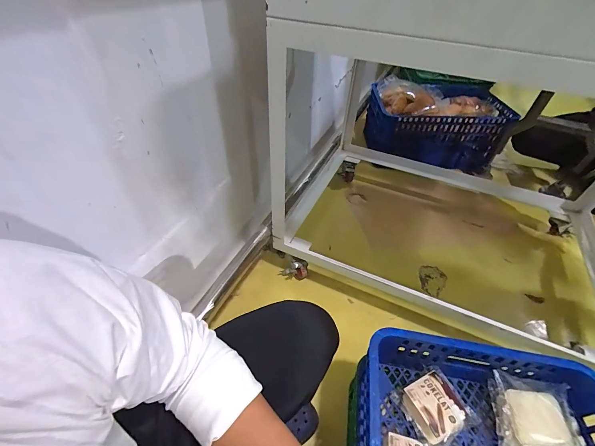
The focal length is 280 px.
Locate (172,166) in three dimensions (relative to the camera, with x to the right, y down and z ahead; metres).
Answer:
(-0.270, -0.123, 0.616)

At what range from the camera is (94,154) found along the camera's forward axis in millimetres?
454

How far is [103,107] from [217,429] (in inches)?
18.63

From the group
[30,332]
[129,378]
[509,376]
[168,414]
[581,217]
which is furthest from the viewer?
[581,217]

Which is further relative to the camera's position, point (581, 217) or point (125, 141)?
point (581, 217)

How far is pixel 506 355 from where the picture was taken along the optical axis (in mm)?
535

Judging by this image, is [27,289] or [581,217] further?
[581,217]

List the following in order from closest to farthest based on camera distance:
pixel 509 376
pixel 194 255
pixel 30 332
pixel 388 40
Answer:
pixel 30 332 < pixel 388 40 < pixel 509 376 < pixel 194 255

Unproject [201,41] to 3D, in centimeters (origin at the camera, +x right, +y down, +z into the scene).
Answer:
(-20.3, -38.2, 59.9)

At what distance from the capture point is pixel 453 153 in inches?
53.61

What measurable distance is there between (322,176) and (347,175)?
0.22 metres

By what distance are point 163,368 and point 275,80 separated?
50.7cm

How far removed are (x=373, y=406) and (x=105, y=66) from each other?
26.47 inches

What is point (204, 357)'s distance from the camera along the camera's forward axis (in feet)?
1.08

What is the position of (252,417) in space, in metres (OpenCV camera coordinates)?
(-0.048, 0.208, 0.304)

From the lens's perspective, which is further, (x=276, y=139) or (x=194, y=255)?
(x=194, y=255)

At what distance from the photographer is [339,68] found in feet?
4.53

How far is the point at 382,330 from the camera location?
0.56 meters

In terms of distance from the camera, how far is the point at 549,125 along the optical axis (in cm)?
116.2

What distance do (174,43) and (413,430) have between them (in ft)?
2.92

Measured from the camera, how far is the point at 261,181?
1.12m

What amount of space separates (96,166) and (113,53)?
0.17m

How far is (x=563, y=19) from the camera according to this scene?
34.4 cm
